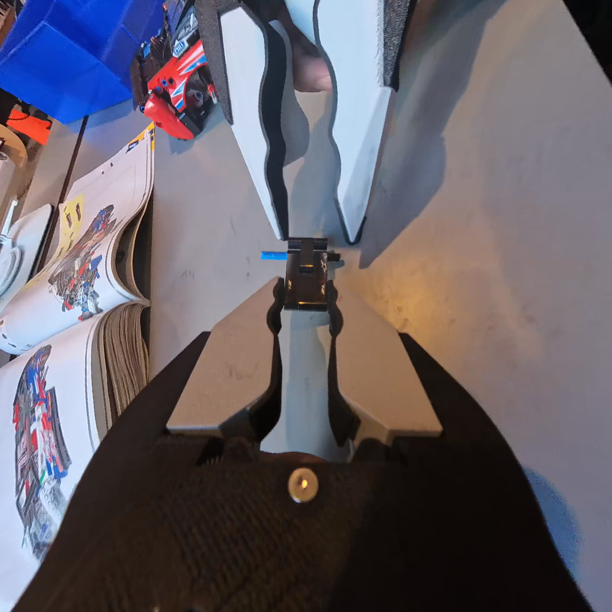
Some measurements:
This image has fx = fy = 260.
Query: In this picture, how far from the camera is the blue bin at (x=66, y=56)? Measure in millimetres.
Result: 337 mm
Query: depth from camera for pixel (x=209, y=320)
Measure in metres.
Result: 0.199 m
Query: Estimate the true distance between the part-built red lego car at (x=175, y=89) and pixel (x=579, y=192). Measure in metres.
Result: 0.313 m
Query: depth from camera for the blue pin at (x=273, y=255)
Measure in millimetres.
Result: 155 mm
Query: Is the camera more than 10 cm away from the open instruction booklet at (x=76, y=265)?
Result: Yes
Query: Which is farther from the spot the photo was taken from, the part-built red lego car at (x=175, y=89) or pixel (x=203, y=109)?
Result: Pixel (x=203, y=109)
